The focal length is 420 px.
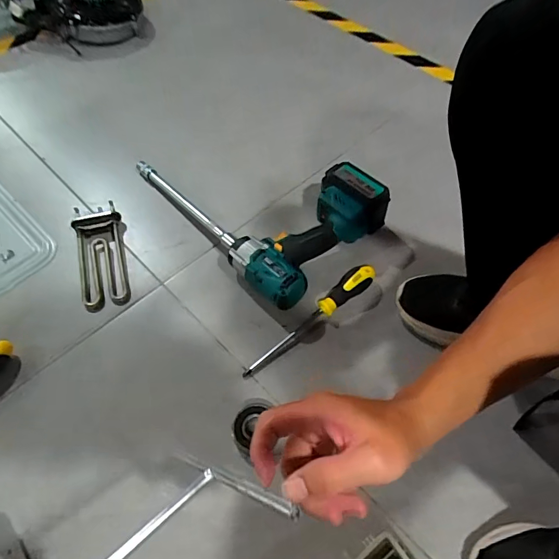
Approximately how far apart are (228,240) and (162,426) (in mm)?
279

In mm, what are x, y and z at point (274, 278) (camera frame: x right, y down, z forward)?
(-7, -1, 579)

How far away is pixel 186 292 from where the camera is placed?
0.629 m

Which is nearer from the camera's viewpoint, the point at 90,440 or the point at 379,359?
the point at 90,440

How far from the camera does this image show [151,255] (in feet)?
2.182

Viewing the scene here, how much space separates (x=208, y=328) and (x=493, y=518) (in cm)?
42.2

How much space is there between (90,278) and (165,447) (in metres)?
0.281

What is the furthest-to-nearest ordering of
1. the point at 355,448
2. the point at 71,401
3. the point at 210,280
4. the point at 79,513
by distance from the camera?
the point at 210,280 → the point at 71,401 → the point at 79,513 → the point at 355,448

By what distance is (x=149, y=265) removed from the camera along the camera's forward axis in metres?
0.658

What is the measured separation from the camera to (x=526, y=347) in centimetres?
30.4

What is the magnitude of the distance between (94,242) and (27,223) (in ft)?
0.432

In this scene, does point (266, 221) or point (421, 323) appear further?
point (266, 221)

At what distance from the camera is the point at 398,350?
0.588 meters

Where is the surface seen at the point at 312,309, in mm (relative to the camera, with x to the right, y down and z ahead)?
(48, 45, 609)

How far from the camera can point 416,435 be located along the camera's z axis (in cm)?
27.7

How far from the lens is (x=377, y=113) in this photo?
33.50 inches

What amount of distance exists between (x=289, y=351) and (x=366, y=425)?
12.23 inches

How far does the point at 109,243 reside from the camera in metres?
0.661

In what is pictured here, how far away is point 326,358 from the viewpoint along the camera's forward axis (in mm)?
578

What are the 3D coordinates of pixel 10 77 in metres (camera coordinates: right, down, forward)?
(-0.554, -0.416, 0.857)

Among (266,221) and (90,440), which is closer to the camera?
(90,440)

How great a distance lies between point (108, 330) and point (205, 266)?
170 millimetres

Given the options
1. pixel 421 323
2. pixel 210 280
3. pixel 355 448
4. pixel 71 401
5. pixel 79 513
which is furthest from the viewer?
pixel 210 280
